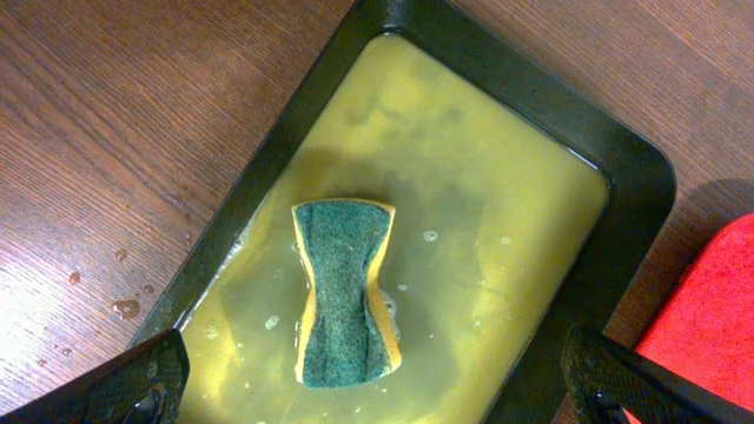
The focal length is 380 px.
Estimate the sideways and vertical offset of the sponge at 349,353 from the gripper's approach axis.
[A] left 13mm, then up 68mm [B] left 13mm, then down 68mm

B

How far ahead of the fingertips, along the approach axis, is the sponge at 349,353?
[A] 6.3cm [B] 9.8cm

A

